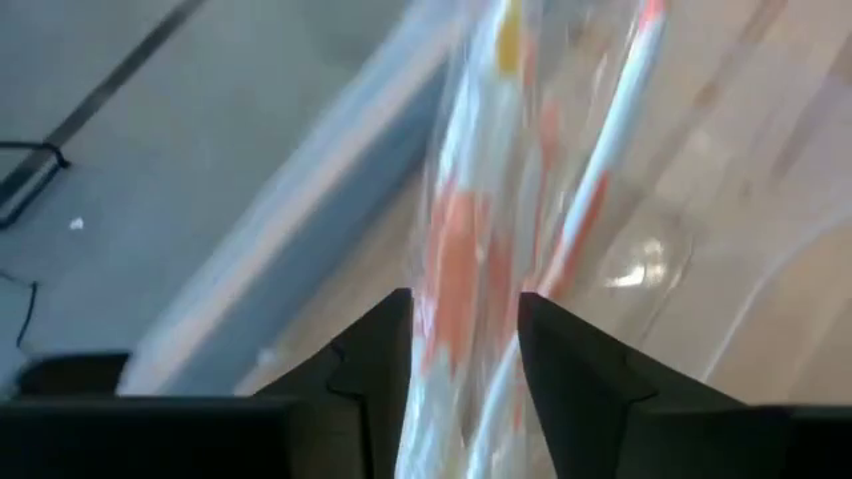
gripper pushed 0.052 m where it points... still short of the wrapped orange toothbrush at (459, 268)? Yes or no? No.
